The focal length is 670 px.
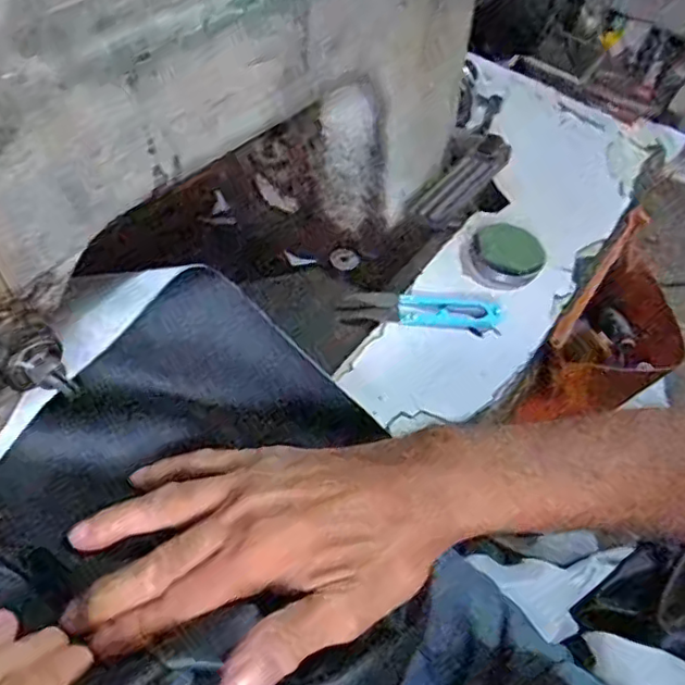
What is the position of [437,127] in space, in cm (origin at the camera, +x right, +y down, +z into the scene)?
(6.6, -14.7, 47.0)

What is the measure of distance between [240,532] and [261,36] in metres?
0.207

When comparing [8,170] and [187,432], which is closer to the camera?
[8,170]

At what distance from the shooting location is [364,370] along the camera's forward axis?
1.369ft

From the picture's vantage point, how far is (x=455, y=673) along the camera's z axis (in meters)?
0.501

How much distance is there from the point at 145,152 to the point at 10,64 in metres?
0.059

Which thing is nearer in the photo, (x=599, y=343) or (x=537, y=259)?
(x=537, y=259)

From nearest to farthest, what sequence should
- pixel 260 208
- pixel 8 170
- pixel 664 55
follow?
pixel 8 170, pixel 260 208, pixel 664 55

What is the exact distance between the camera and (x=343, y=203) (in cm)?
45.9

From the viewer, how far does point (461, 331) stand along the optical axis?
45.1 centimetres

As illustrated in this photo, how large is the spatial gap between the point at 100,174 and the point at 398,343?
23.6 centimetres

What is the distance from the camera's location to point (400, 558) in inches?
11.37

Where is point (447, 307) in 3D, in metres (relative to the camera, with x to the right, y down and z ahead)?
(0.072, -0.024, 0.460)

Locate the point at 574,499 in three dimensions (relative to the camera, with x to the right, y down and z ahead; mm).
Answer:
(110, 75, 312)

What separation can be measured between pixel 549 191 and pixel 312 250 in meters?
0.315

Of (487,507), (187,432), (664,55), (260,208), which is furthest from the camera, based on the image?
(664,55)

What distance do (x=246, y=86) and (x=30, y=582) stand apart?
247 mm

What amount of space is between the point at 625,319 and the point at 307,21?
0.392 m

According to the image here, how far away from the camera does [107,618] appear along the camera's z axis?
0.969 feet

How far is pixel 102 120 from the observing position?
232 millimetres

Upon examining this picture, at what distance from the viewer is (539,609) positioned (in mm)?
953

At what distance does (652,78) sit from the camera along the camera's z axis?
7.052 feet

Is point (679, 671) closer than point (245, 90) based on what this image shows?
No
